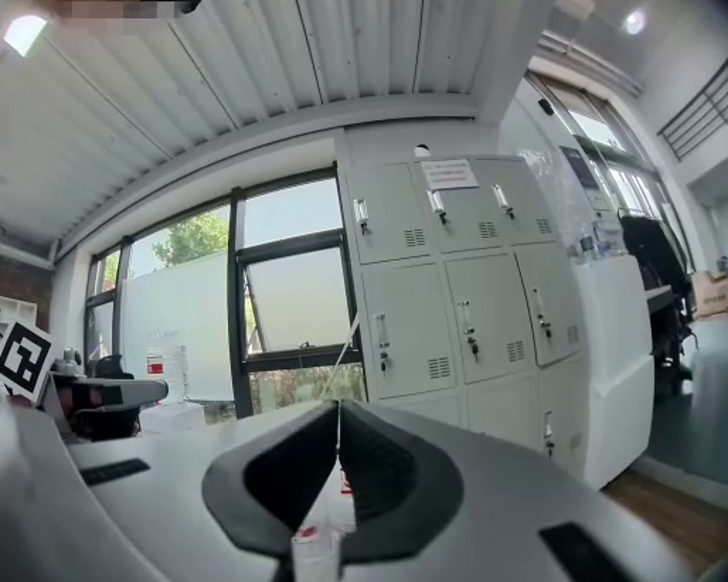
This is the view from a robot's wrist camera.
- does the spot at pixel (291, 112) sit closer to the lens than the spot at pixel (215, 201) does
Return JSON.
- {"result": true}
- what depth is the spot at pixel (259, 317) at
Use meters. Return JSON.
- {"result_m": 1.58}
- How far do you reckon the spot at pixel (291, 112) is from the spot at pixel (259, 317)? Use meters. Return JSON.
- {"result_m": 1.67}
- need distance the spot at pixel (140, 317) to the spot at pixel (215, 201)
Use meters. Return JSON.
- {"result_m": 1.44}
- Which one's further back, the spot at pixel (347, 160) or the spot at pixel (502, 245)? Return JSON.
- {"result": "spot at pixel (347, 160)"}
